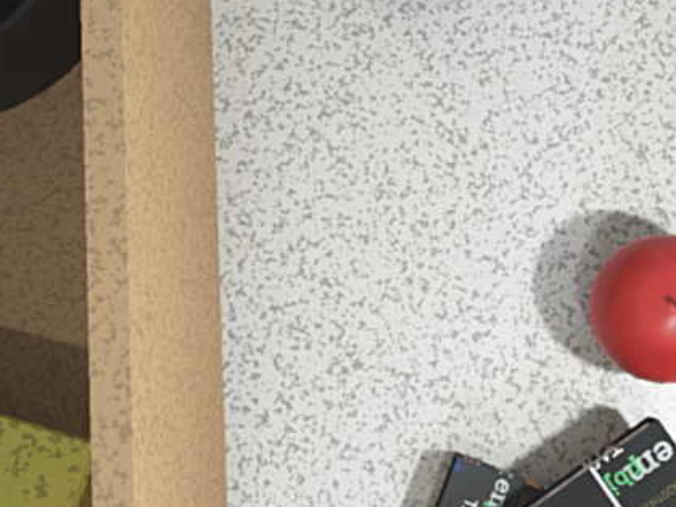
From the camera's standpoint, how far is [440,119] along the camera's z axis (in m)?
0.562

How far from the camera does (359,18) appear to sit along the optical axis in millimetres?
566

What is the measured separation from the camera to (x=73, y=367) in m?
0.555

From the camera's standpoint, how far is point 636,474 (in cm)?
51.1

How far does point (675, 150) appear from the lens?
0.559 meters
